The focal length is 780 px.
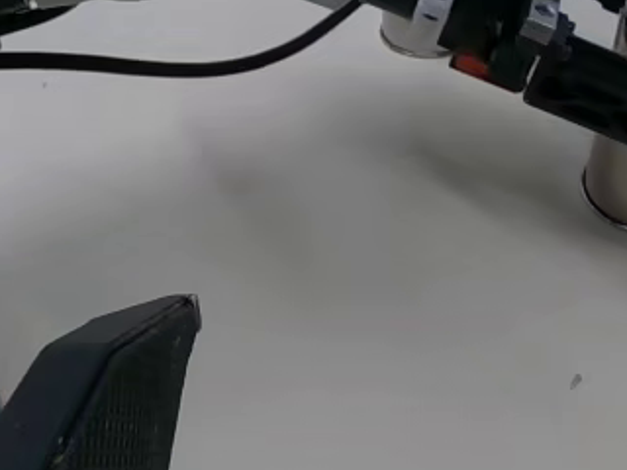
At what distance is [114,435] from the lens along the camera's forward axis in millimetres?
74

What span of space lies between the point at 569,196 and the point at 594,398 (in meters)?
0.096

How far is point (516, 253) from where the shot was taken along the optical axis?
0.923 feet

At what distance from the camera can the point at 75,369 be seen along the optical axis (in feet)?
0.248

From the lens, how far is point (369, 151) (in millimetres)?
336

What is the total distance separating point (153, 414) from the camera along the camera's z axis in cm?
8.6

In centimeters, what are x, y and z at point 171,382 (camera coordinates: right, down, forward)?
(-1.7, 1.8, 9.3)

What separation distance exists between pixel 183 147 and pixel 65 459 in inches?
11.82

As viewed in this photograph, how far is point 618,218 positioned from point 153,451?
0.241 metres

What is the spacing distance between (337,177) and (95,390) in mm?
259

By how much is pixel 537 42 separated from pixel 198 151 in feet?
0.578

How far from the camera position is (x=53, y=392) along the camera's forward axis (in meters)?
0.073

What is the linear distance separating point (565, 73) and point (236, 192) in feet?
0.492

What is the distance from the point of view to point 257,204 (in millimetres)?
322

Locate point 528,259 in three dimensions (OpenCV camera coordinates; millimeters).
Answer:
(79, 9, 279)

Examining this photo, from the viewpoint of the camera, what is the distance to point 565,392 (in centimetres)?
23.5

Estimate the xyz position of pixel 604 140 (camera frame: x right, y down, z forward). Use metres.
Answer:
(0.104, -0.034, 0.270)

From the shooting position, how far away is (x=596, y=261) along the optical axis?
0.897 ft
